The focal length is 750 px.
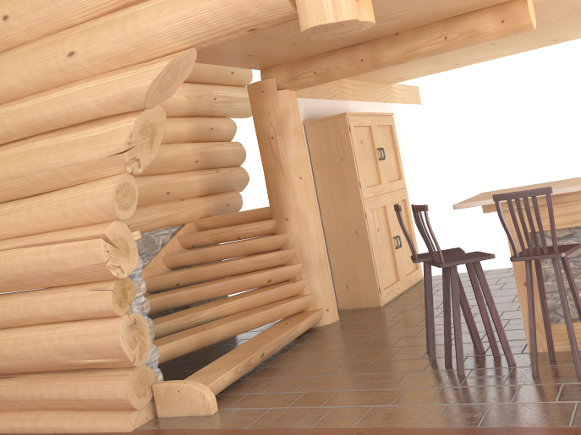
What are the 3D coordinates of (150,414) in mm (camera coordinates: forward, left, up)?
(6018, 1124, -1585)

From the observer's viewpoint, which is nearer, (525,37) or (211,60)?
(211,60)

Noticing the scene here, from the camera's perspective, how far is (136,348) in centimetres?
582

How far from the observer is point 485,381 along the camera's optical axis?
555cm

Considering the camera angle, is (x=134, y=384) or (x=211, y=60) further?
(x=211, y=60)

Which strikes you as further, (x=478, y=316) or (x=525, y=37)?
(x=525, y=37)

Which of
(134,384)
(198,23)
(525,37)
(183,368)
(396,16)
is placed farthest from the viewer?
(525,37)

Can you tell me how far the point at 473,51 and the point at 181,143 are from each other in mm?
4379

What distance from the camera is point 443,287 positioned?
19.8ft

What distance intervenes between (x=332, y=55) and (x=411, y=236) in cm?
343

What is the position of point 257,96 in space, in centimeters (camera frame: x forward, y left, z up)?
(864, 38, 140)

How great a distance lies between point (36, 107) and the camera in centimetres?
588

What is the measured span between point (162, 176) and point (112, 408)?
3.44 metres

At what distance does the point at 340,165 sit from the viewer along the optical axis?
9270 mm

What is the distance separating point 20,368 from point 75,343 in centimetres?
77

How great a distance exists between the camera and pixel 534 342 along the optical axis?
215 inches

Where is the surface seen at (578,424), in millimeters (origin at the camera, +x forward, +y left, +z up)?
(4436, -1641, -1181)

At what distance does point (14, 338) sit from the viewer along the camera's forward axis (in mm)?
6253

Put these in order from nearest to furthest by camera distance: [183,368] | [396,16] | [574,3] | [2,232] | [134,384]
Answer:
[134,384] < [2,232] < [396,16] < [183,368] < [574,3]

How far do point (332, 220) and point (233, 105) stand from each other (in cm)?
223

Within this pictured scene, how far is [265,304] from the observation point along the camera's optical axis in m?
8.32

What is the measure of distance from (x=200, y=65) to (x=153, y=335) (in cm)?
449

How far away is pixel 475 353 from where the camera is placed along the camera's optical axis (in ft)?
20.8
